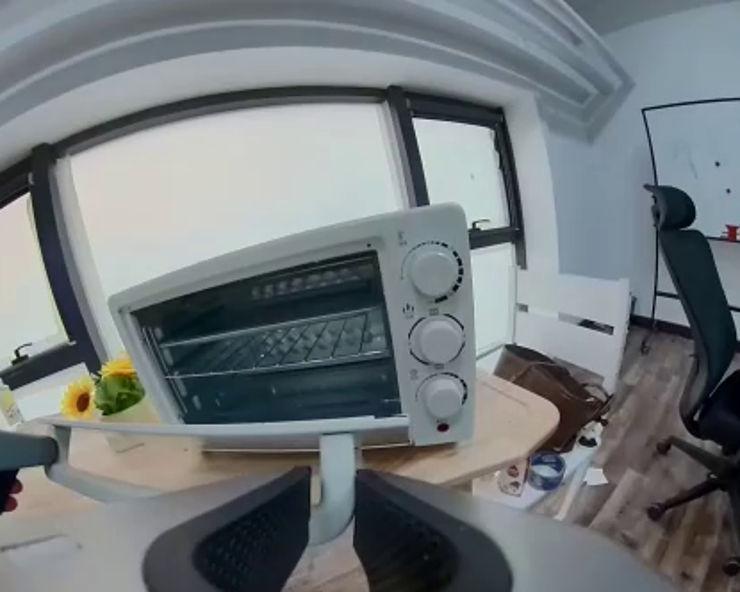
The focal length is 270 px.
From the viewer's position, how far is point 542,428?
0.964 feet

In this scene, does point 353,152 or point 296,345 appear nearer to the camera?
point 296,345

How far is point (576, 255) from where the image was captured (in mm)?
1775

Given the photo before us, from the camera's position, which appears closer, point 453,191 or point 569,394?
point 569,394

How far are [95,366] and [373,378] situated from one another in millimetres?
1220

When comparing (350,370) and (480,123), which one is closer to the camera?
(350,370)

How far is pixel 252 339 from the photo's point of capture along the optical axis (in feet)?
0.943

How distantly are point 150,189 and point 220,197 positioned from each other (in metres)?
0.308

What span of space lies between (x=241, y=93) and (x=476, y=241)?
4.987ft

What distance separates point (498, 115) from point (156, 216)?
7.093 feet

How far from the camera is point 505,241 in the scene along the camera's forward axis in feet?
5.983

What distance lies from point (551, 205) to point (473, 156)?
1.958 ft

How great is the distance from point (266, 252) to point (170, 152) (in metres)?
1.183

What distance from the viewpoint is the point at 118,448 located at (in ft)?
1.036

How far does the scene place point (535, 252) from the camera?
179.8cm

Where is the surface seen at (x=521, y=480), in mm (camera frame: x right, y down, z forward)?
(334, 373, 453)

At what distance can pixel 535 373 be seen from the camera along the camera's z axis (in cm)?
57.9

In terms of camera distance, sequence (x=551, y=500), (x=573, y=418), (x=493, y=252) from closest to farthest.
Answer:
(x=573, y=418) < (x=551, y=500) < (x=493, y=252)

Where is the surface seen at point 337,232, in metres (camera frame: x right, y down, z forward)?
(-0.027, -0.055, 0.230)

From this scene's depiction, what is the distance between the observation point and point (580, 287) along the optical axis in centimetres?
60.0

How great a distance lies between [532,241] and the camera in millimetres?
1807

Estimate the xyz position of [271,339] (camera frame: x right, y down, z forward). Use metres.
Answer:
(-0.112, 0.049, 0.289)

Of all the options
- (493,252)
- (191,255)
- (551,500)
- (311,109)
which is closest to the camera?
(551,500)
